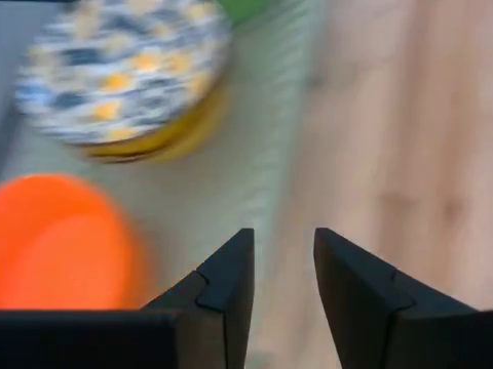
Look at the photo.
Relative to the jaws, the side-to-side position of the plain red-orange round mini bowl at [40, 251] is 15 centimeters left.
Moving straight along its axis, the tool tip reaches the level of the plain red-orange round mini bowl at [40, 251] after 9 centimeters.
